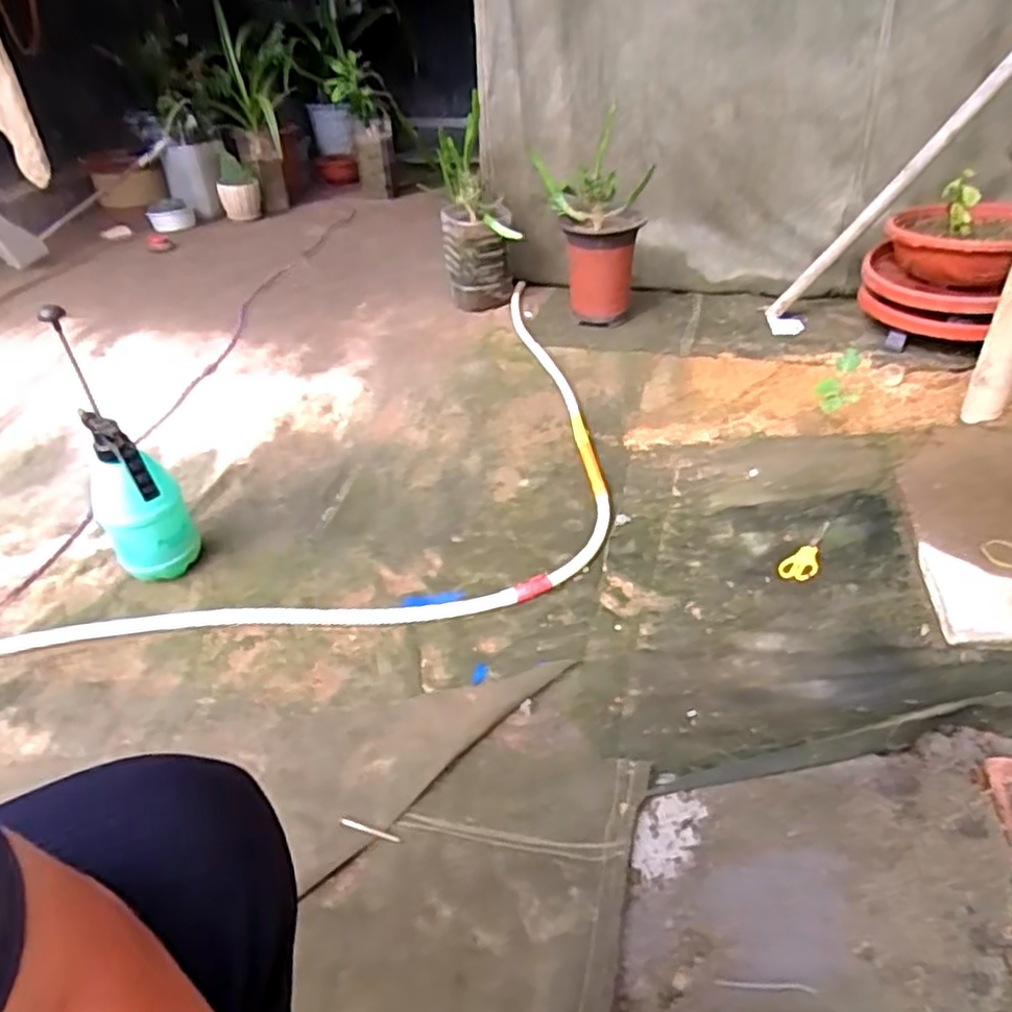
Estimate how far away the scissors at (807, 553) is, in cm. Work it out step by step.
Opposite edges: (776, 572), (830, 524)
Real size across the line of sight ≈ 10.2 cm
Apparent size = √((830 - 776)² + (572 - 524)²) = 72 px
Focal length ≈ 710 px
Distance = focal length · real size / apparent size = 710 · 10.2 / 72 = 100.6 cm
